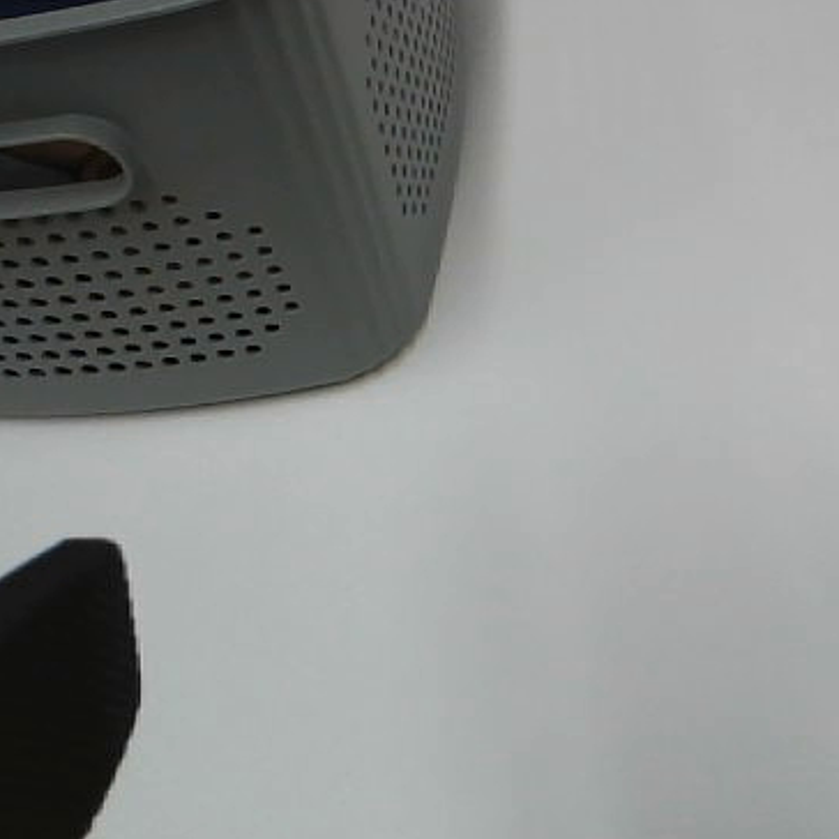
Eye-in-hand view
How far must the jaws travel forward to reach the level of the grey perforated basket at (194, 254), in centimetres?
For the fingertips to be even with the grey perforated basket at (194, 254), the arm must advance 26.5 cm.

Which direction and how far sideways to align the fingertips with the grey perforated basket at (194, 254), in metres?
Relative to the jaws, the side-to-side position of the grey perforated basket at (194, 254) is 0.126 m to the left.

